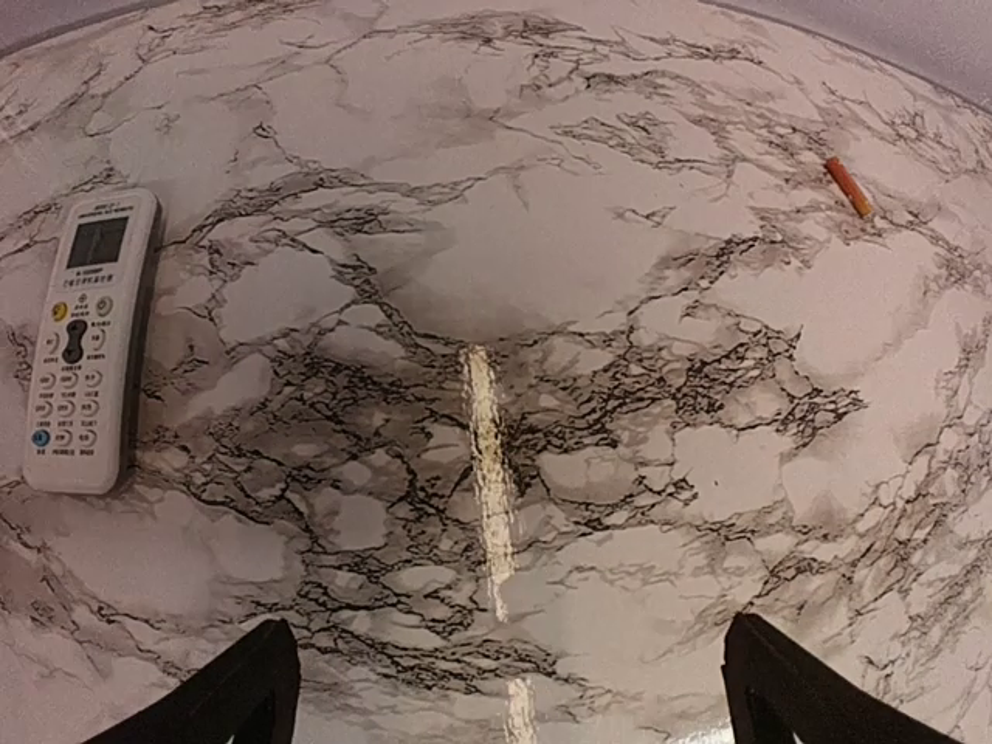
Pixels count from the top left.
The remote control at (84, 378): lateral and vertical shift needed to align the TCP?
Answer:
The move is 16.4 cm to the left and 2.4 cm up.
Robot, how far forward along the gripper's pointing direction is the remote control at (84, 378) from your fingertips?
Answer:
Still 8.0 cm.
